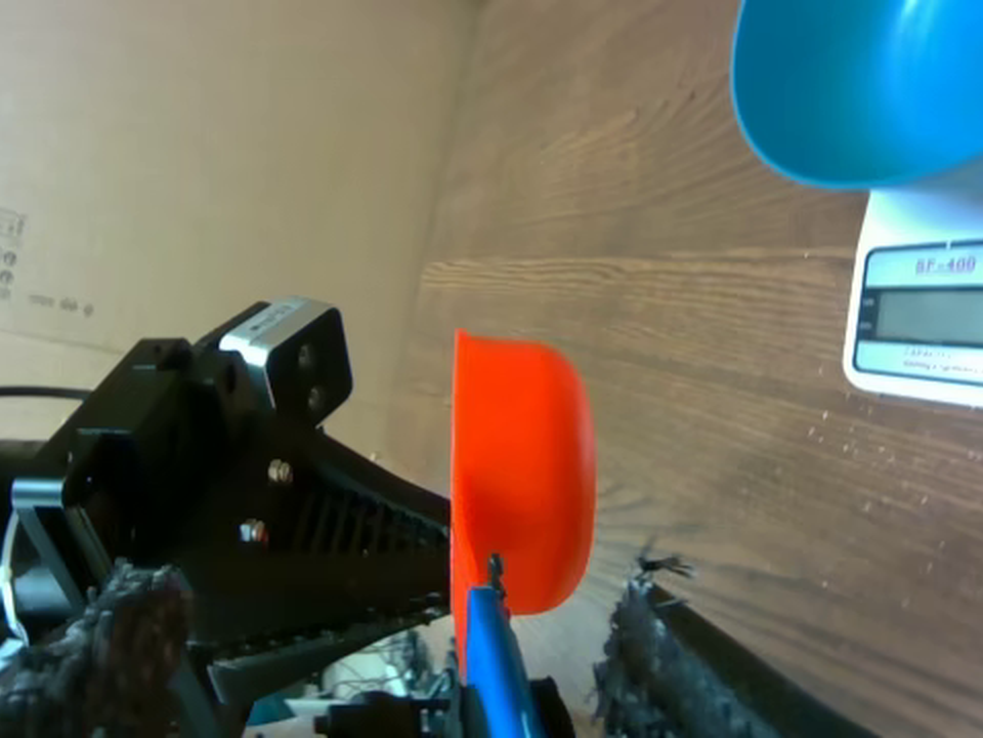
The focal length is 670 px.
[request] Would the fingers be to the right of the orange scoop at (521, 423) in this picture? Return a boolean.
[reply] False
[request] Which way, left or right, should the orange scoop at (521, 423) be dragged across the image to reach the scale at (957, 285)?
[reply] Right.
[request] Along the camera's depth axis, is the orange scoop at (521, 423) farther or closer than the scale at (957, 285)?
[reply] Closer.
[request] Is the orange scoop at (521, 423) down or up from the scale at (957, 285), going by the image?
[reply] Down.
